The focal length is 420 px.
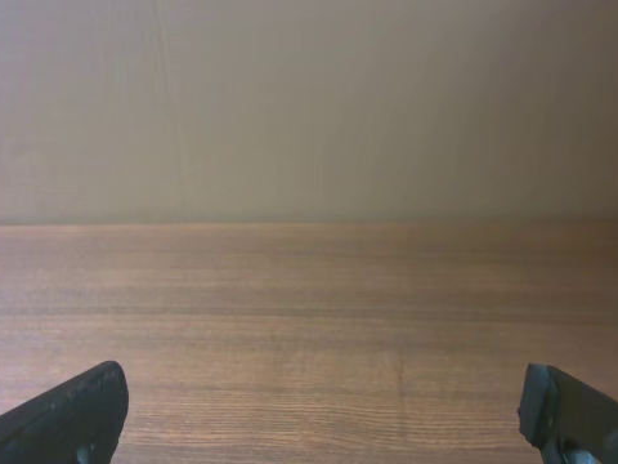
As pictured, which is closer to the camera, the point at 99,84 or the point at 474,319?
the point at 474,319

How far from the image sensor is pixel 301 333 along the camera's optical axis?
40.2 cm

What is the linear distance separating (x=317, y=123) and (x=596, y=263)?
40.1 cm

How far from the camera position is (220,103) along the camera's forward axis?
582 mm

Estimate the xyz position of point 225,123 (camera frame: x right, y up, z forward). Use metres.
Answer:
(-0.116, 0.153, 0.593)

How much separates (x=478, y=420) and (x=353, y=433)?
3.68 inches

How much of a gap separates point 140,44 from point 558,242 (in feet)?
2.00

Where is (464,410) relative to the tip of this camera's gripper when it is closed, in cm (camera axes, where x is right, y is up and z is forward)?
(11.3, -10.1, 21.6)

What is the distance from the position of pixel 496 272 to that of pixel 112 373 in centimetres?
47.4

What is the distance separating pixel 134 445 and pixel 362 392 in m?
0.17

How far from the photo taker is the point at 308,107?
577 millimetres

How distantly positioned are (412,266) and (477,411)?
0.22 metres

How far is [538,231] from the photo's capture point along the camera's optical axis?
0.57 meters

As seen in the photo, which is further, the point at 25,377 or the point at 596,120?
the point at 596,120

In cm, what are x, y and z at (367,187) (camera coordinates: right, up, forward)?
(8.9, 6.6, 62.3)

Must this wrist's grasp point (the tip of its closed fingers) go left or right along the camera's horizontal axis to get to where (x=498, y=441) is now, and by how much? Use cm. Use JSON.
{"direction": "right", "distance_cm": 12.9}

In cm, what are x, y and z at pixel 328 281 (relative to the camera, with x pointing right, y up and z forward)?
(2.4, -5.7, 48.4)

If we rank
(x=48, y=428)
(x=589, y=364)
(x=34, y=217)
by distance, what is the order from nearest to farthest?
(x=48, y=428), (x=589, y=364), (x=34, y=217)

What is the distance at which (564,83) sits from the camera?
540mm

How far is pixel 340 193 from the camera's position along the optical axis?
2.066 feet

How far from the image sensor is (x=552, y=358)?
0.35 meters

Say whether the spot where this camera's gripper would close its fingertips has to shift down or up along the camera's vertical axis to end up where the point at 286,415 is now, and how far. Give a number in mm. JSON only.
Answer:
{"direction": "down", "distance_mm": 105}

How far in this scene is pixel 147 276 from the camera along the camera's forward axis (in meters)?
0.51

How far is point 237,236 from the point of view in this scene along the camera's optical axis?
601 mm

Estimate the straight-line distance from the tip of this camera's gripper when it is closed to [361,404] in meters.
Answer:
0.25

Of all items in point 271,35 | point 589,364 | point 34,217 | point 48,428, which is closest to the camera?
point 48,428
